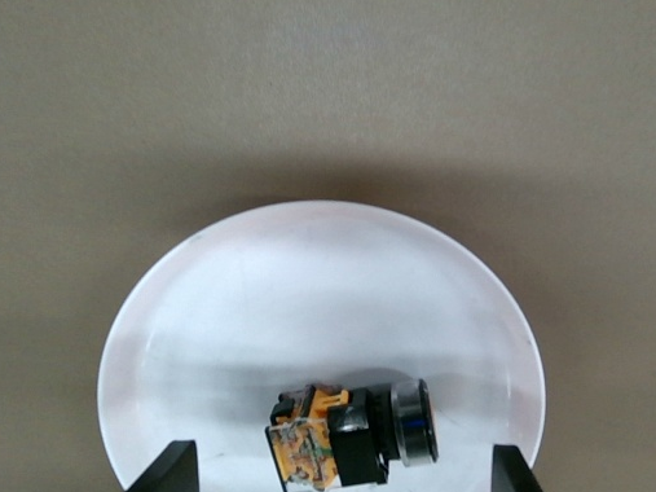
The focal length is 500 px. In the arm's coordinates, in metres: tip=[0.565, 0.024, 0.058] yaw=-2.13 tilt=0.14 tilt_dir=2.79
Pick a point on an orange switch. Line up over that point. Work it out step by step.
Orange switch: pixel (348, 435)
Going straight down, the gripper lands at: (351, 403)
Gap right in the picture ≈ -0.001 m
Gap up in the picture ≈ -0.010 m
Picture right, in the arm's axes = (cos(yaw), sin(yaw)) = (cos(-2.13), sin(-2.13)) = (-0.531, -0.848)
Picture up, in the arm's axes = (-sin(yaw), cos(yaw)) = (0.848, -0.531)
Move = gap right × picture right + gap up × picture up = -0.001 × (-0.531, -0.848) + (-0.010) × (0.848, -0.531) = (-0.008, 0.006) m
Target = tip + move = (0.565, 0.024) + (-0.008, 0.006) = (0.557, 0.030) m
Length of the move = √((-0.008)² + 0.006²) = 0.010 m
Lined up to begin with (within 0.02 m)? 0.010 < 0.02, so yes
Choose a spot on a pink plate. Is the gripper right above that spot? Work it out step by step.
Pink plate: pixel (224, 297)
Going straight down, the gripper lands at: (351, 403)
Gap right in the picture ≈ -0.051 m
Gap up in the picture ≈ 0.040 m
Picture right, in the arm's axes = (cos(yaw), sin(yaw)) = (cos(-2.13), sin(-2.13)) = (-0.531, -0.848)
Picture up, in the arm's axes = (-sin(yaw), cos(yaw)) = (0.848, -0.531)
Move = gap right × picture right + gap up × picture up = -0.051 × (-0.531, -0.848) + 0.040 × (0.848, -0.531) = (0.061, 0.022) m
Target = tip + move = (0.565, 0.024) + (0.061, 0.022) = (0.626, 0.046) m
Length of the move = √(0.061² + 0.022²) = 0.065 m
Lined up (within 0.02 m)? 0.065 ≥ 0.02, so no
